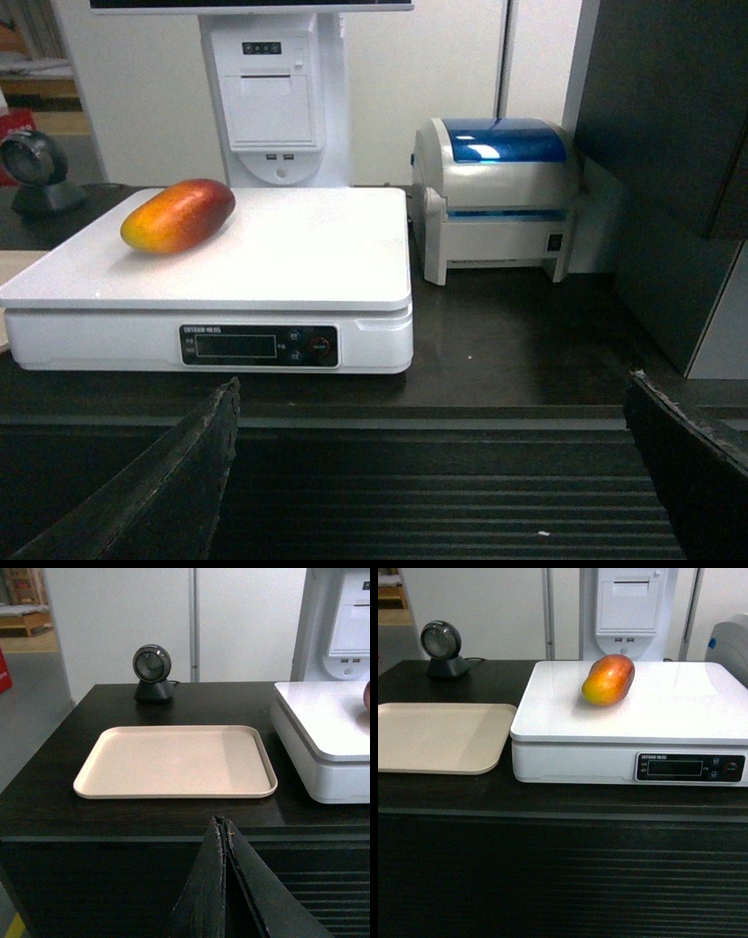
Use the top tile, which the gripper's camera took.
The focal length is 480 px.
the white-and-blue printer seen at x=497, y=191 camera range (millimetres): 513
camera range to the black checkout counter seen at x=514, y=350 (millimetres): 465
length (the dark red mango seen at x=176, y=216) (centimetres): 10.9
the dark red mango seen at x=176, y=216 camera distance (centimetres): 42.9
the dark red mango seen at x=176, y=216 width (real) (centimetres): 5.9
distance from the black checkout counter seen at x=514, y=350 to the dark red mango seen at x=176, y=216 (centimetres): 34.2
